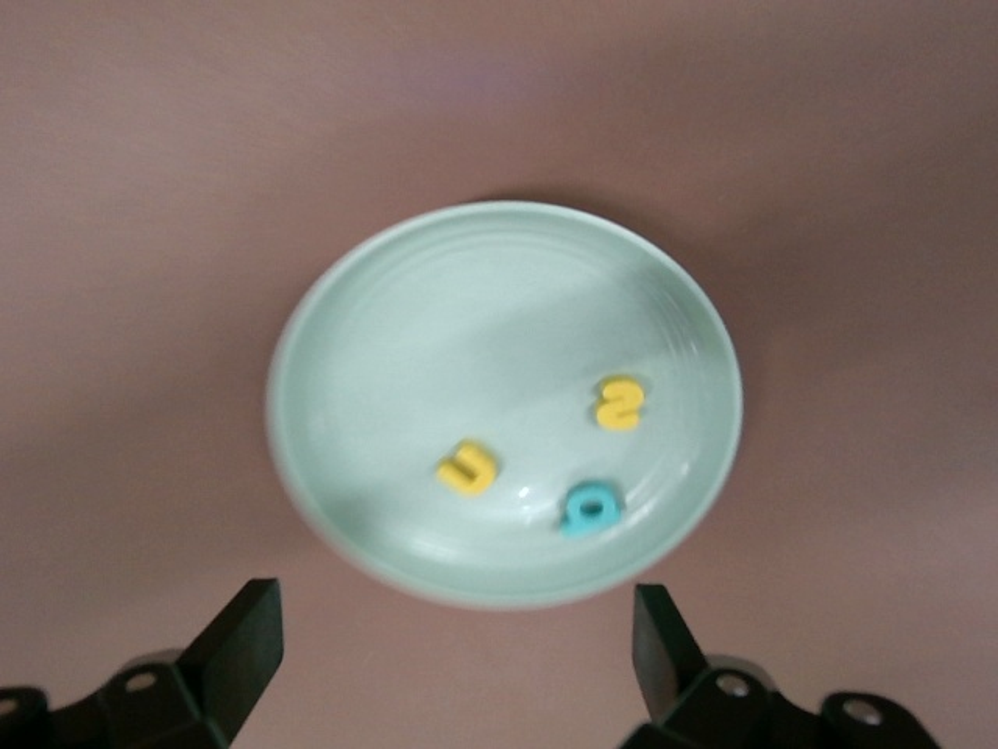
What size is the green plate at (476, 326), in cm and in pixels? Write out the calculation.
Actual size: about 19.6 cm
Edges: (268, 404), (741, 404)
Size in the image = 741 - 268 = 473 px
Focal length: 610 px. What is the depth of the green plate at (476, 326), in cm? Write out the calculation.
Depth = focal length * actual size / size in the image = 610 * 19.6 / 473 = 25.3 cm
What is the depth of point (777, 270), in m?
0.250
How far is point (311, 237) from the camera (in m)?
0.244
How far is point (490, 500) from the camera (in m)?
0.299
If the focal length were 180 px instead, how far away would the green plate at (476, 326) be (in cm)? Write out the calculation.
Depth = focal length * actual size / size in the image = 180 * 19.6 / 473 = 7.5 cm
